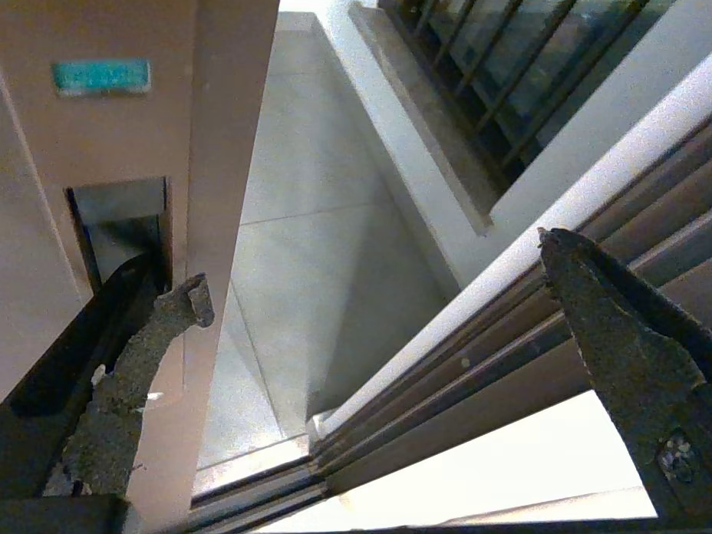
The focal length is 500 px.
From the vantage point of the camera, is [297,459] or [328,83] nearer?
[297,459]

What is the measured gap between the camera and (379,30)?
1.450 metres

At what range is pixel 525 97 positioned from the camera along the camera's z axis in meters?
1.241

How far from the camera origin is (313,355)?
122.8 centimetres

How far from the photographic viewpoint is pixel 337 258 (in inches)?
53.68

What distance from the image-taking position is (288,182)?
4.652 feet

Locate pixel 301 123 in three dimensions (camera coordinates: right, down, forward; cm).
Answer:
(-17.3, -44.5, 152.2)

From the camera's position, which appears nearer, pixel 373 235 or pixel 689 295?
pixel 689 295

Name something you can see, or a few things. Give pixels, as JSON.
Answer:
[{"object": "jamb rails", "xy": [519, 312]}, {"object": "black-barred window", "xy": [502, 81]}]

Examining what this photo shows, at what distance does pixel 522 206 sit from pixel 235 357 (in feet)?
2.442

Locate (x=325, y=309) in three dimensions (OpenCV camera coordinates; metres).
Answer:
(-0.082, 0.110, 1.290)

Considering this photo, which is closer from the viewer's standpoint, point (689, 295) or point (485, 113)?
point (689, 295)

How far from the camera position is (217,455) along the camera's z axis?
1.066m

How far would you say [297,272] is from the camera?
1.309 m

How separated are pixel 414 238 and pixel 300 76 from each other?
659 millimetres

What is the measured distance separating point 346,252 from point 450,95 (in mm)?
510

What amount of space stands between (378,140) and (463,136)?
0.311 m

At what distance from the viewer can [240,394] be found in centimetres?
113.7
